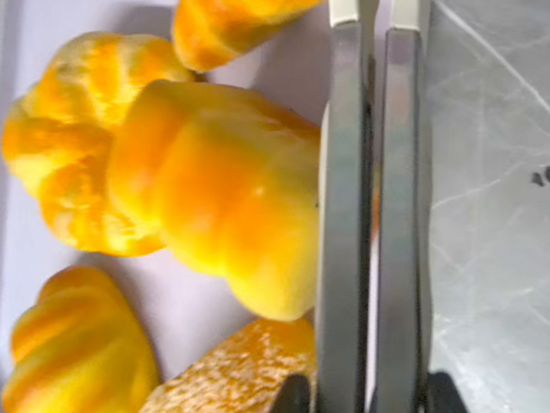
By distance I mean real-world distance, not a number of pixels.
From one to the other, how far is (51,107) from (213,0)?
10.1 centimetres

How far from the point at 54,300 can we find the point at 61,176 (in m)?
0.07

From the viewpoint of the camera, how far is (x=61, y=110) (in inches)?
10.61

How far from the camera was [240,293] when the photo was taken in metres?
0.18

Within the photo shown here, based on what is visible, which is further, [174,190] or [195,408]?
[195,408]

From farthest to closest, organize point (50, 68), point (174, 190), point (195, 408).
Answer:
point (50, 68), point (195, 408), point (174, 190)

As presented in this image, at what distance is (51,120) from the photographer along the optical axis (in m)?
0.27

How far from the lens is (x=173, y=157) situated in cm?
19.1

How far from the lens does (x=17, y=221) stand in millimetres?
365

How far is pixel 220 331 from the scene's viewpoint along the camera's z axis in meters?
0.29

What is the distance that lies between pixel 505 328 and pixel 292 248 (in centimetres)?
9.9

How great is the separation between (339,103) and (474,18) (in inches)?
4.88

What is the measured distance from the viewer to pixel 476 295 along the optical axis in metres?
0.21

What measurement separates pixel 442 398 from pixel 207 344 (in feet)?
0.70

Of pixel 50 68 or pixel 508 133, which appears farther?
pixel 50 68

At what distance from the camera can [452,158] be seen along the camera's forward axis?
0.21 metres

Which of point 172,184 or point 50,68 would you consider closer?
point 172,184

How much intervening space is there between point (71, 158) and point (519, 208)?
0.21 meters

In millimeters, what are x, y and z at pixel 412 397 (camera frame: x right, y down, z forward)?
(24, 29, 91)

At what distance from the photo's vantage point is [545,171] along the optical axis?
0.620 feet

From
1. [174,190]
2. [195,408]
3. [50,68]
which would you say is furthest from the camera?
[50,68]

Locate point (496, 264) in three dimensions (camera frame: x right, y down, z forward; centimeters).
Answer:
(9.0, 2.2, 20.5)

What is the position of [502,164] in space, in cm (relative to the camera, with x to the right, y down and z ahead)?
(9.2, -1.5, 19.8)
